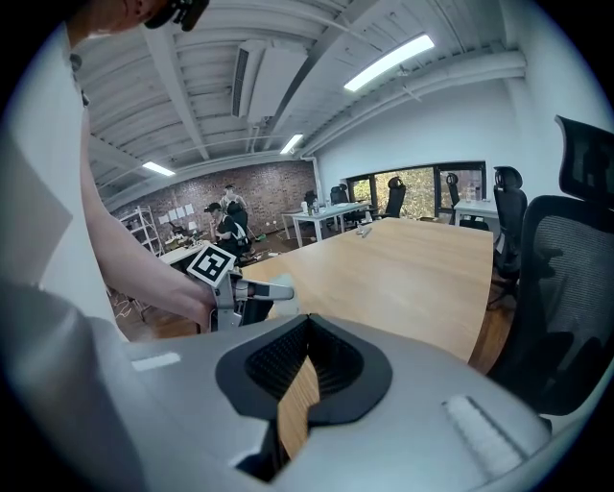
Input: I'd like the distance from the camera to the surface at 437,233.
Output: 2.1ft
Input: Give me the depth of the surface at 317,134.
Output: 11.6ft
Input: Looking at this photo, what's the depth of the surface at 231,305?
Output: 0.6ft
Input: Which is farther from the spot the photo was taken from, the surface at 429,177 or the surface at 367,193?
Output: the surface at 367,193
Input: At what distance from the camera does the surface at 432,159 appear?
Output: 6.0ft
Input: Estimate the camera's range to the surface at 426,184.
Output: 7.1ft
